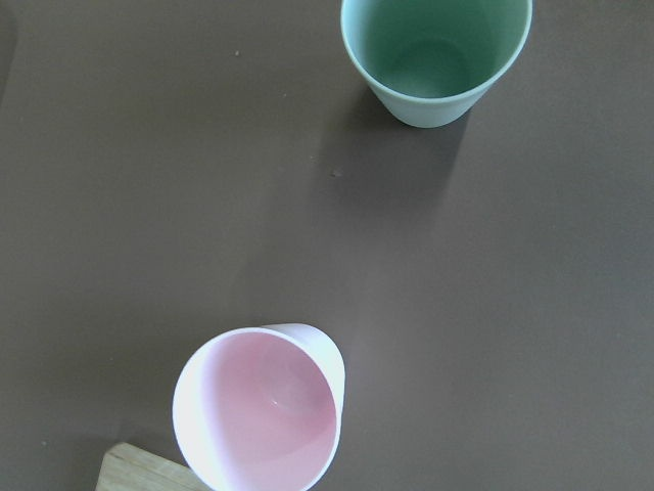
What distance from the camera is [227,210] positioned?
29.7 cm

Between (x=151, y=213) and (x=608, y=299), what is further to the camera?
(x=151, y=213)

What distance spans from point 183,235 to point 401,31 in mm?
179

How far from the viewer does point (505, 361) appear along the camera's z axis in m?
0.27

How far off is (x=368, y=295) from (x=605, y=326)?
0.13 metres

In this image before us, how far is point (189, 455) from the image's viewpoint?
216 mm

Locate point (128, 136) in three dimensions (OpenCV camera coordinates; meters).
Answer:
(-0.132, -0.071, 0.311)

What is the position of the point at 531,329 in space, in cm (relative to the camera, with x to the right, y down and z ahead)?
(11.4, 4.8, 26.4)

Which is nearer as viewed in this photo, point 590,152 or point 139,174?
point 590,152

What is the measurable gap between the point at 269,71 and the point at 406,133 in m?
0.09

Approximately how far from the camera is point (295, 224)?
0.949ft

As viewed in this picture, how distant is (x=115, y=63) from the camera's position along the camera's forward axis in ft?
1.03

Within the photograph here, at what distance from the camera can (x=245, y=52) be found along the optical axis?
29.6cm

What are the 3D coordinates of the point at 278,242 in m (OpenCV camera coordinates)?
(-0.031, -0.001, 0.291)

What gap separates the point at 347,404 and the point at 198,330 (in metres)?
0.10

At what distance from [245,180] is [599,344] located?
224mm

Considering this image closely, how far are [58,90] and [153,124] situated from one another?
0.250ft

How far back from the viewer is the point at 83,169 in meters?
0.32

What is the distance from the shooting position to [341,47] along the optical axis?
285 mm

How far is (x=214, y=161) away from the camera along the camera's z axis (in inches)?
11.79

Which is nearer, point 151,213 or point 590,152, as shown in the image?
point 590,152
